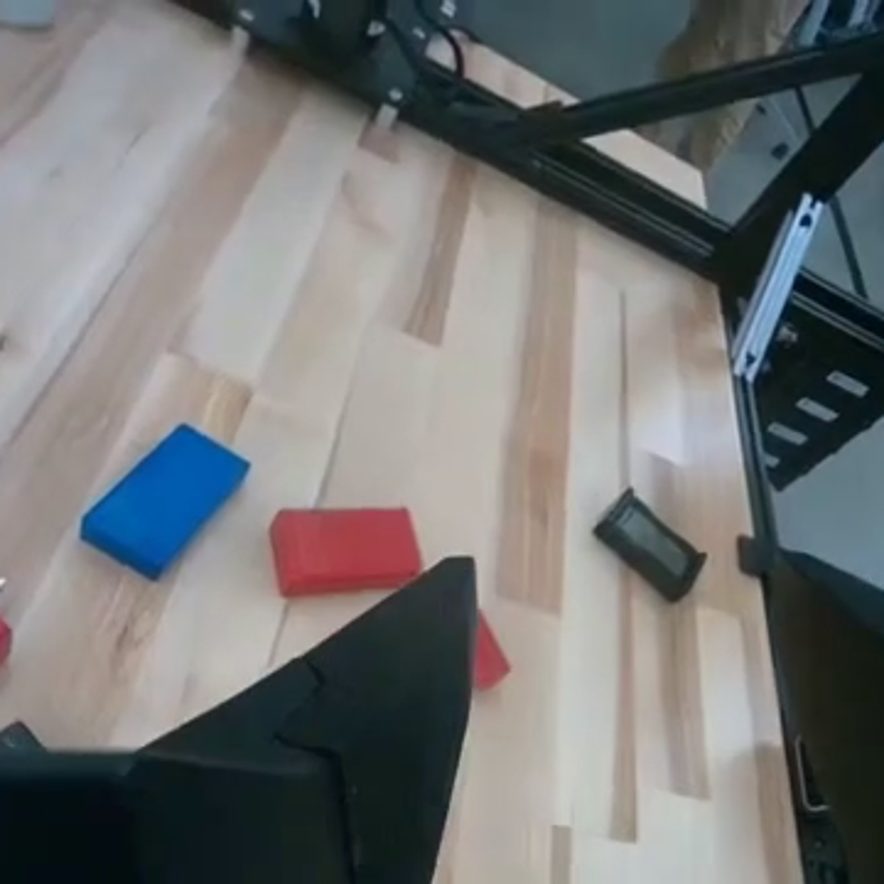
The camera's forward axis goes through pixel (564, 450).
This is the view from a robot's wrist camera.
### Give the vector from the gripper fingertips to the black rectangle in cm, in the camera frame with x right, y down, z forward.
(3.9, 3.3, 34.1)

